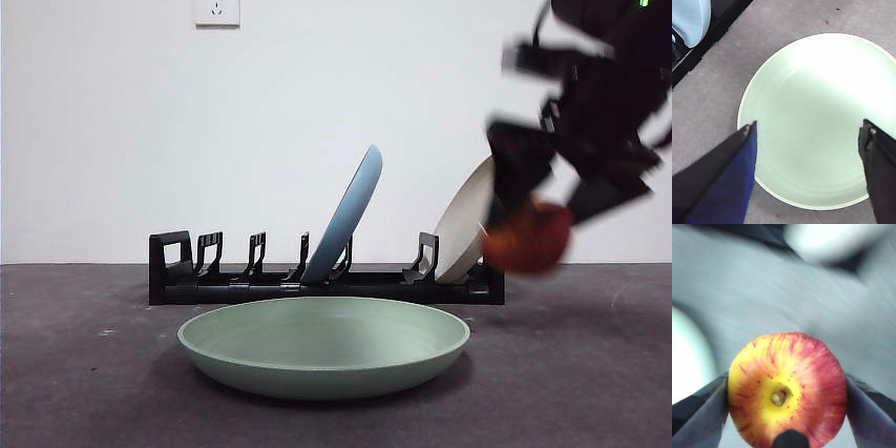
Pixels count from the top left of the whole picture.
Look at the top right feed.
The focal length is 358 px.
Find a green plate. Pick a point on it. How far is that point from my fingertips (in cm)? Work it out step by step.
Where the fingertips would meet: at (809, 132), depth ≈ 13.3 cm
Green plate: at (826, 119), depth ≈ 41.3 cm
Ahead = object depth - fingertip depth = 41.3 - 13.3 = 28.0 cm
Right of the fingertips ≈ 2.0 cm
Down from the fingertips ≈ 4.1 cm
Straight-line distance = √(ahead² + right² + down²) = √(28.0² + 2.0² + 4.1²) = 28.4 cm
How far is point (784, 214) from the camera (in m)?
0.38
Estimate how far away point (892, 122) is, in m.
0.39
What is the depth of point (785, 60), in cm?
44.6
